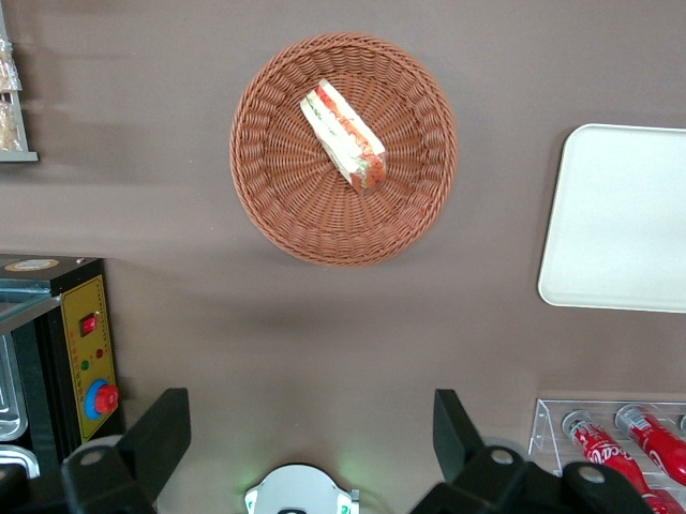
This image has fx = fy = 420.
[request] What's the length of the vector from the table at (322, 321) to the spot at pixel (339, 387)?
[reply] Estimated: 119 millimeters.
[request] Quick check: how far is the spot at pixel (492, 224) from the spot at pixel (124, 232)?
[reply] About 546 millimeters.
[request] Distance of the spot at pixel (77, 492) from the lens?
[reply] Maybe 93 millimeters.
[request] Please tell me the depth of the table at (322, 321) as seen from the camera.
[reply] I'd estimate 652 millimeters.
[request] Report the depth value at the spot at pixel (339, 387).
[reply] The depth is 682 millimeters.
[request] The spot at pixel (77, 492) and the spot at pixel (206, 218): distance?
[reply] approx 552 millimeters
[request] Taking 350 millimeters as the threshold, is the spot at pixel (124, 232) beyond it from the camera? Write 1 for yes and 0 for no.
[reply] 1
